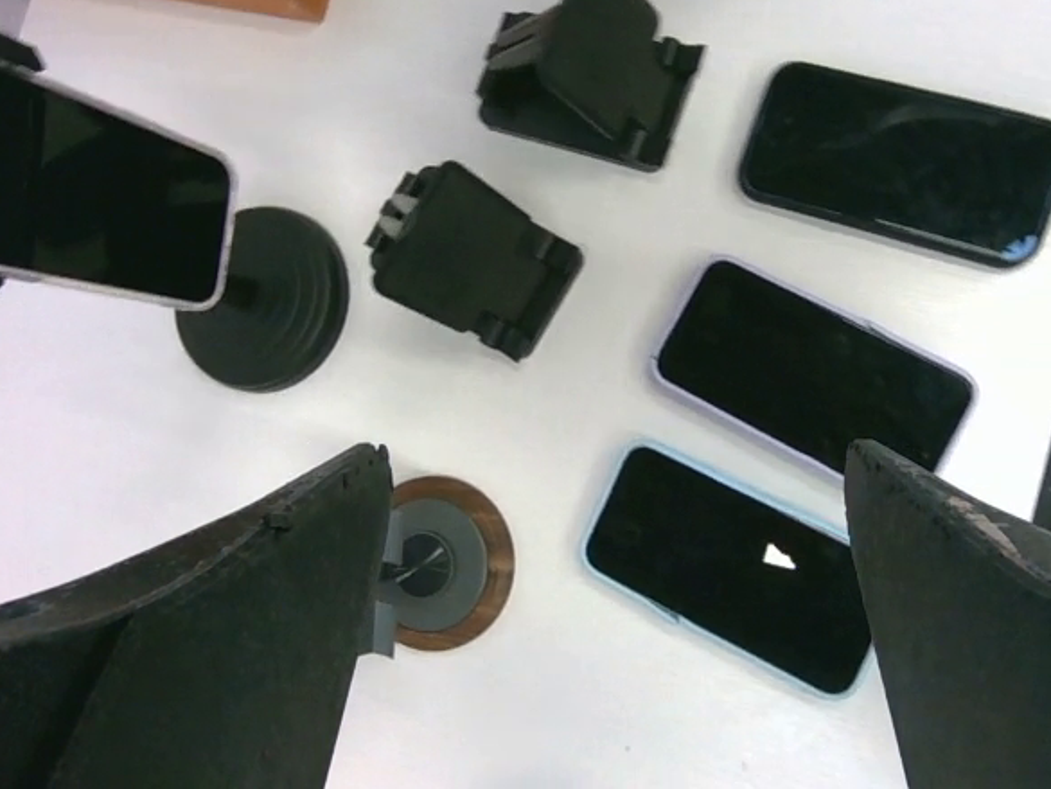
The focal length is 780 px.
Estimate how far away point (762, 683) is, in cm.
38.2
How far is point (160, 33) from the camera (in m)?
0.512
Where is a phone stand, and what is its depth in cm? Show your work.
Pixel: (261, 340)
Edges: (223, 382), (318, 226)
Span in pixels = sqrt((318 - 223)**2 + (382 - 226)**2) = 183 px
Actual span ~ 10.8 cm
Distance from the camera = focal length * actual span / span in pixels = 780 * 10.8 / 183 = 46.0 cm
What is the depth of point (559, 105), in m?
0.424
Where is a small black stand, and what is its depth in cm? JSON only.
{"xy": [582, 83], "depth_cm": 35.7}
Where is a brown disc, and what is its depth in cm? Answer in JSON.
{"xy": [451, 491], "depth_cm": 42.6}
